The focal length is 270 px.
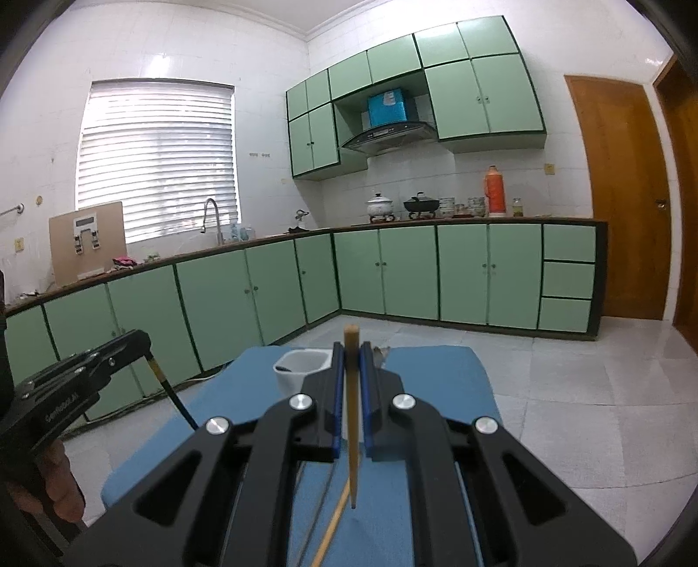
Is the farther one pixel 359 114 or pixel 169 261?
pixel 359 114

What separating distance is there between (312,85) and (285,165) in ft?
2.929

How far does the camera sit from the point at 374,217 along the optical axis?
2.221m

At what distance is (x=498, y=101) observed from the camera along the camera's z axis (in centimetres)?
125.2

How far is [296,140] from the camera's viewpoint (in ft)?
7.779

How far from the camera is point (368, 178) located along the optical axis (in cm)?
250.7

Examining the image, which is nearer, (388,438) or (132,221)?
(388,438)

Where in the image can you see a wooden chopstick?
(352, 436)

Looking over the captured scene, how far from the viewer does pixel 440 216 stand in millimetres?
1921

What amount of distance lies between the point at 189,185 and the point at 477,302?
2.308 metres

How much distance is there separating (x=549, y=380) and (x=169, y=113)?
3.117m

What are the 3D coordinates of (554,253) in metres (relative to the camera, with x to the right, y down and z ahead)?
(1.212, -0.192, 1.257)

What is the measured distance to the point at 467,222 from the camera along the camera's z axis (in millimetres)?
1565

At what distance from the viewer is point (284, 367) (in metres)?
0.363

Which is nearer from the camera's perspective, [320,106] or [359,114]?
[320,106]

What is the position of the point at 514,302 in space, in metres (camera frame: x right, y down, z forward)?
(1.046, 0.104, 1.485)

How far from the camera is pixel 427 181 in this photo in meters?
2.156

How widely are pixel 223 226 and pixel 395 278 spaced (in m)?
1.462
